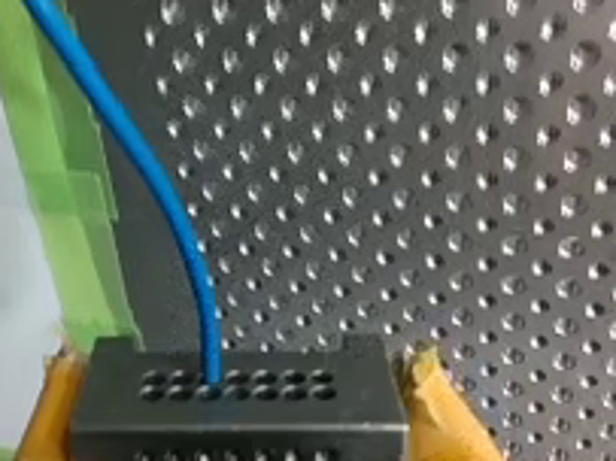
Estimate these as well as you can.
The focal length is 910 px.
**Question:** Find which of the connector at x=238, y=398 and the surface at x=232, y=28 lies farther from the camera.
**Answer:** It's the surface at x=232, y=28.

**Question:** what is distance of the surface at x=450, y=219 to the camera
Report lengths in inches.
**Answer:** Estimated at 14.1 in.

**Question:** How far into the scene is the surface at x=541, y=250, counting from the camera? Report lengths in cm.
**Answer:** Around 35.7 cm.

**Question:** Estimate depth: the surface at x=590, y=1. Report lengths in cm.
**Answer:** I'd say 29.8 cm.

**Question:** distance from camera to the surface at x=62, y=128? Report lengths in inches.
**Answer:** Roughly 14.9 in from the viewpoint.

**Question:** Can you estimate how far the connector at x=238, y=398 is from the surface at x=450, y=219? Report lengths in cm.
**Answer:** Straight line: 24.3 cm.

